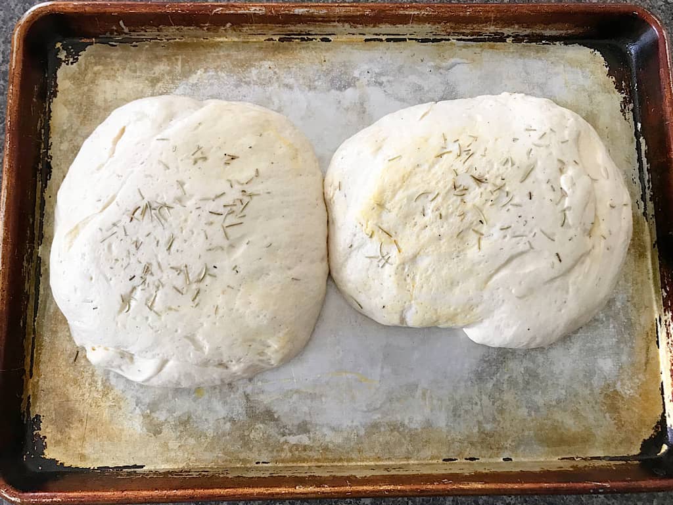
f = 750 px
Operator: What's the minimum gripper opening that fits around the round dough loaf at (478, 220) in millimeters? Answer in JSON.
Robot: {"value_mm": 200}
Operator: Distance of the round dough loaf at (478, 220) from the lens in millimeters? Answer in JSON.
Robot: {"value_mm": 488}
